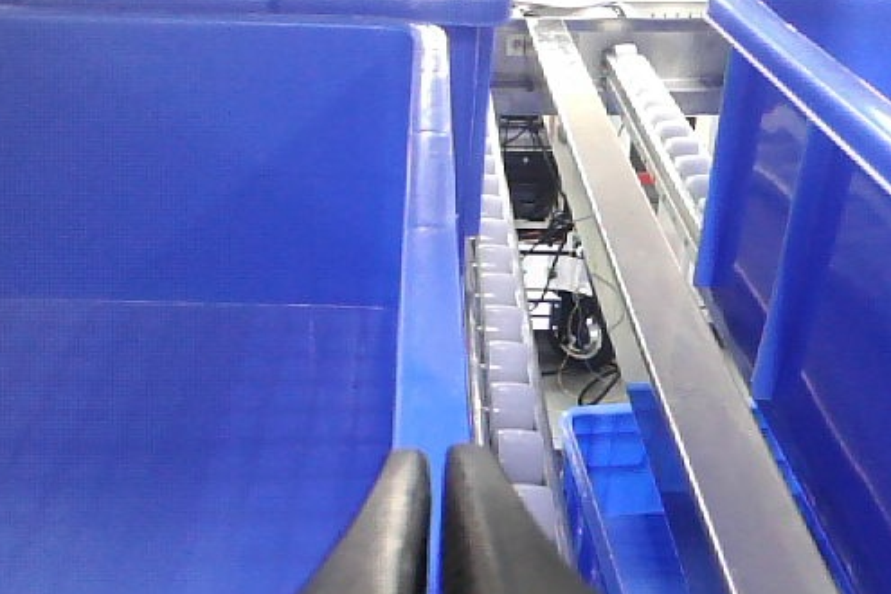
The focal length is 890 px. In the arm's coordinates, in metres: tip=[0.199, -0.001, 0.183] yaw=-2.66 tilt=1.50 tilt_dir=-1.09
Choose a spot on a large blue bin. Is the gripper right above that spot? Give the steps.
Large blue bin: pixel (866, 269)
Going straight down, the gripper lands: below the picture
Offset right in the picture ≈ 0.162 m
Offset up in the picture ≈ 0.202 m
Picture right, in the arm's axes = (cos(yaw), sin(yaw)) = (cos(-2.66), sin(-2.66)) = (-0.886, -0.463)
Picture up, in the arm's axes = (-sin(yaw), cos(yaw)) = (0.463, -0.886)
Move = offset right · picture right + offset up · picture up = 0.162 · (-0.886, -0.463) + 0.202 · (0.463, -0.886) = (-0.050, -0.254) m
Goal = tip + move = (0.199, -0.001) + (-0.050, -0.254) = (0.149, -0.255) m
Length of the move = √((-0.050)² + (-0.254)²) = 0.259 m
Lined up (within 0.02 m)? 0.259 ≥ 0.02, so no
